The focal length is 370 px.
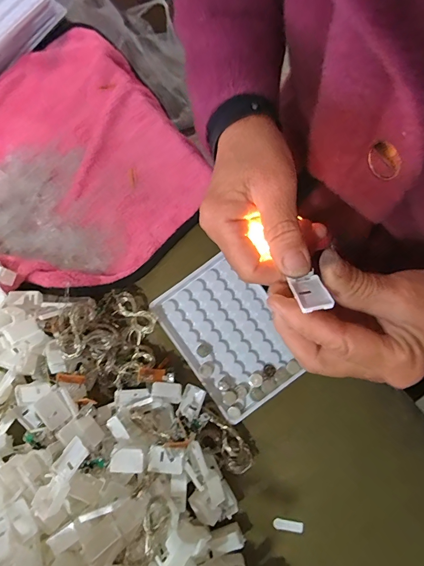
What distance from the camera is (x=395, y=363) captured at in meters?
0.220

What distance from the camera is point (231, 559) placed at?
296 mm

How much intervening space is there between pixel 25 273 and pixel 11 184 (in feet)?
0.341

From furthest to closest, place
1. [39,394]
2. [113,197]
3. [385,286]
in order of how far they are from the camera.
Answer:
[113,197] > [39,394] > [385,286]

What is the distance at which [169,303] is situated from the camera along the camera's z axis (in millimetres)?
343

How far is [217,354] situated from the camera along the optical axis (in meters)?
0.333

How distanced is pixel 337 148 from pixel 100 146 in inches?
9.08

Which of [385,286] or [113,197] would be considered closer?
[385,286]

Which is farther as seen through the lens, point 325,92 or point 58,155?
point 58,155

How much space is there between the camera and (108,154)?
0.372 meters

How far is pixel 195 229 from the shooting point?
356mm

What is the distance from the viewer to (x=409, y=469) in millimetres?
309

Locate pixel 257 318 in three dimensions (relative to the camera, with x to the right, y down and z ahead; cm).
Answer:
(4.2, 3.3, 33.7)

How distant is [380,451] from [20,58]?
52.6 centimetres

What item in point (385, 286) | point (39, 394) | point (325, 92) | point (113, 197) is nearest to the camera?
point (385, 286)

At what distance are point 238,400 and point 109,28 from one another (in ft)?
3.375

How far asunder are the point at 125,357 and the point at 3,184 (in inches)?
8.33

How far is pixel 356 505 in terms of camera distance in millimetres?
314

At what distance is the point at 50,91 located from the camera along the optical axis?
15.41 inches

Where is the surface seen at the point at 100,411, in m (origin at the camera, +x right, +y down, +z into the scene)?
(-0.095, 0.111, 0.314)

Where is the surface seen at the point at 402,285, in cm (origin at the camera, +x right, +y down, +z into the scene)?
(11.8, 0.1, 22.6)

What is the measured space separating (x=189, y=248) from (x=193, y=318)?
0.068 m

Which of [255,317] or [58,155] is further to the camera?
[58,155]
